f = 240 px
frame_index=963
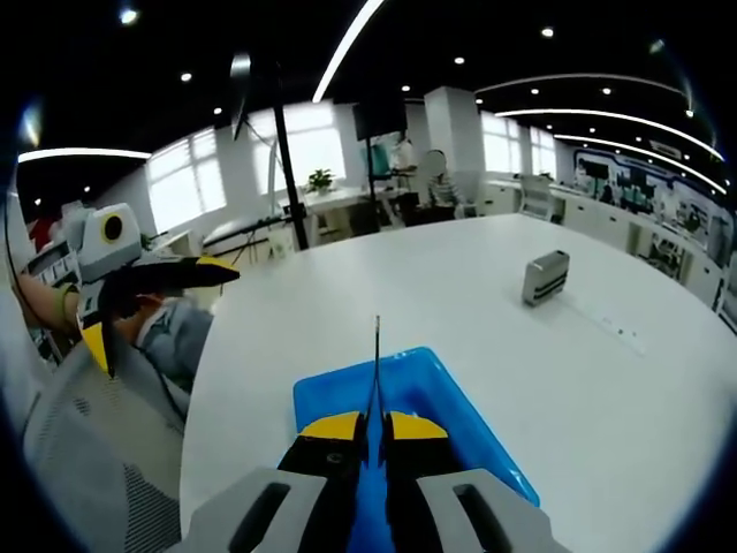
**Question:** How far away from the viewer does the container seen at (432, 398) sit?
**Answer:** Close to 0.20 meters.

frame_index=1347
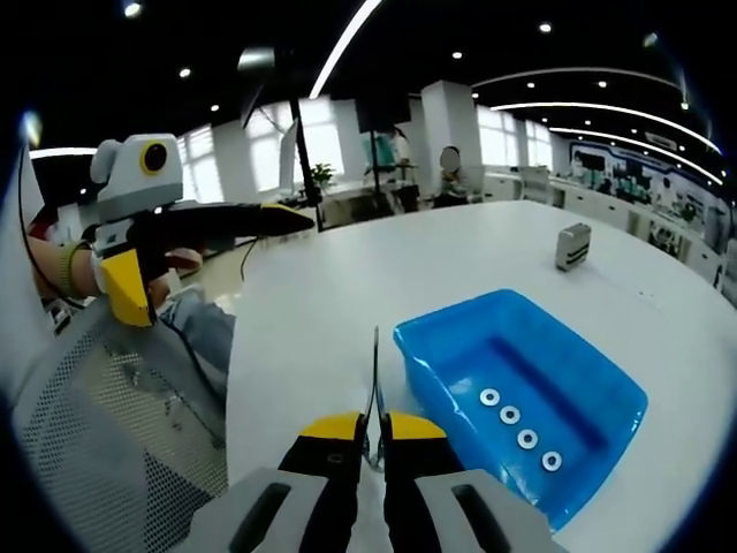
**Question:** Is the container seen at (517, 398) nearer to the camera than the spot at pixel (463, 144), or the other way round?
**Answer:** The container seen at (517, 398) is closest.

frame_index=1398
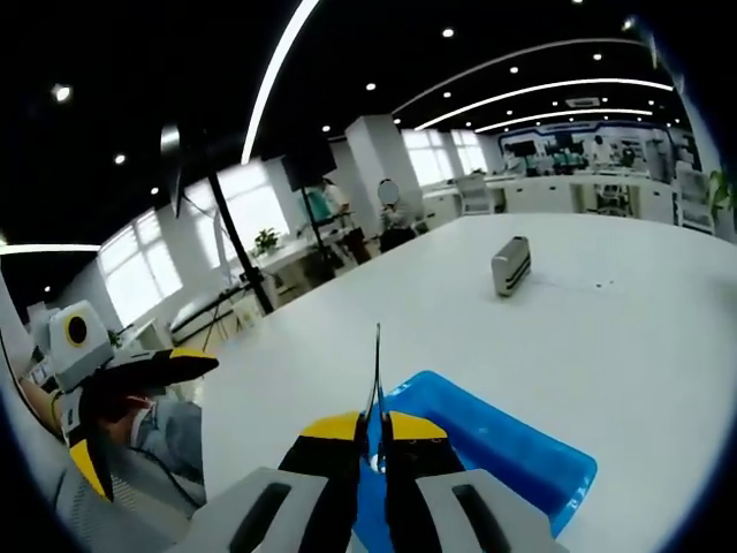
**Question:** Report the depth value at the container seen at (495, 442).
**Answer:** Around 0.14 meters.

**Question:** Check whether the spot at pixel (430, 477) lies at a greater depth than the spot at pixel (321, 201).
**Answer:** No

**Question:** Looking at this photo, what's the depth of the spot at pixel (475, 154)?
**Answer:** I'd estimate 5.41 meters.

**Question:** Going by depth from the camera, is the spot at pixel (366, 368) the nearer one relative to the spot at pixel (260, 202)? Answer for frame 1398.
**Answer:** Yes

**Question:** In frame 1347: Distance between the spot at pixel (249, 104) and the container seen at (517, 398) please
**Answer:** roughly 1.02 meters

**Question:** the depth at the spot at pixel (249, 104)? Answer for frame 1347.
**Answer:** Close to 0.57 meters.

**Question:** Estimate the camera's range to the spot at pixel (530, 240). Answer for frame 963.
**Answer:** Estimated at 0.59 meters.

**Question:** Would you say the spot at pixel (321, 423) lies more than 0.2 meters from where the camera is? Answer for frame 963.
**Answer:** No

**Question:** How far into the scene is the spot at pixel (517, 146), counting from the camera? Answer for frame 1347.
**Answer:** 4.32 meters.

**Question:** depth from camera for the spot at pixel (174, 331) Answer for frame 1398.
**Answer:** The depth is 0.52 meters.

